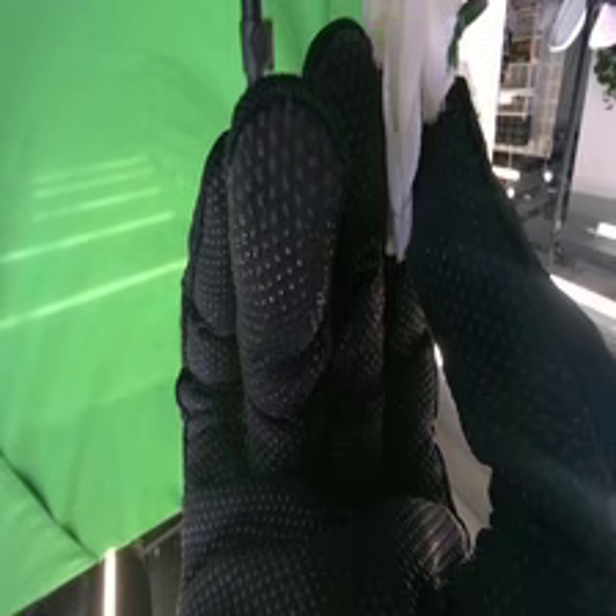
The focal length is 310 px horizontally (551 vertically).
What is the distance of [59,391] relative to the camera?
3.157 ft

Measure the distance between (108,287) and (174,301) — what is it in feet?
0.66

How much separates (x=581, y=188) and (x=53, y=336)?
415.7 centimetres

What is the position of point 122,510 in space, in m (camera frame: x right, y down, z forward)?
(-0.685, 0.417, 1.118)

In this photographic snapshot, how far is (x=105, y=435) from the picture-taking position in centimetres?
105.4

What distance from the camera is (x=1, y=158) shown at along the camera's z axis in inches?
32.10

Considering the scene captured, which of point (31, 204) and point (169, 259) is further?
point (169, 259)

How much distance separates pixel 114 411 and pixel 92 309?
0.699 feet

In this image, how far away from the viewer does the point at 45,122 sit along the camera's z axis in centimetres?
84.8

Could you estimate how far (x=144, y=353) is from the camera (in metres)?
1.07

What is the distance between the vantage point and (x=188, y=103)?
3.368ft

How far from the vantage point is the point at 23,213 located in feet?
2.80

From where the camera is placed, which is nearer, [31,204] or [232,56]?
[31,204]

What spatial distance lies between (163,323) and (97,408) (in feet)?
0.84

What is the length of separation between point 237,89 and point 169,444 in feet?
2.56

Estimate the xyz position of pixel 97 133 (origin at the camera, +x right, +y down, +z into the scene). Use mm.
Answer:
(-630, -287, 909)

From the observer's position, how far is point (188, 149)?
1.05 m

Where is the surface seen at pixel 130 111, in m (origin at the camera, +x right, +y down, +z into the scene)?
(-0.553, -0.336, 0.945)

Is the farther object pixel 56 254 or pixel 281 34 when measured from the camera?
pixel 281 34

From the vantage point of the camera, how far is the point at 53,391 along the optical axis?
0.95 m

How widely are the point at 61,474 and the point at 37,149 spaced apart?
0.57 metres
